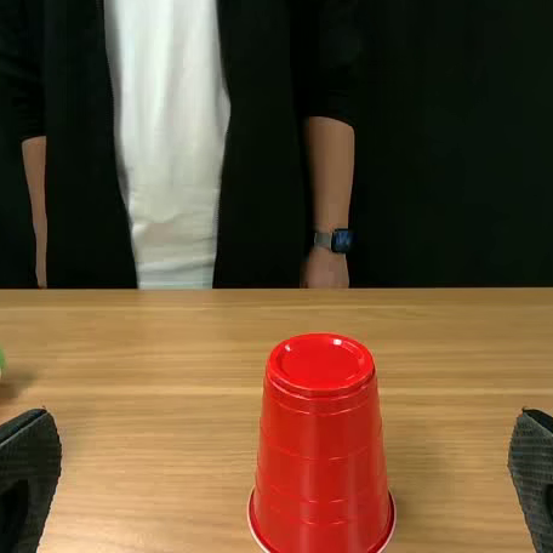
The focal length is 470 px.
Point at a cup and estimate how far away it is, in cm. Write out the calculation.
Pixel: (320, 499)
Edge pixels: (260, 443), (382, 443)
Size in the image = 382 - 260 = 122 px
Physical size ≈ 6.8 cm
Depth = focal length × physical size / size in the image = 470 × 6.8 / 122 = 26.2 cm
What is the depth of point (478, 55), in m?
0.754
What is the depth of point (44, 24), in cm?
61.2
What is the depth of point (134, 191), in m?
0.644
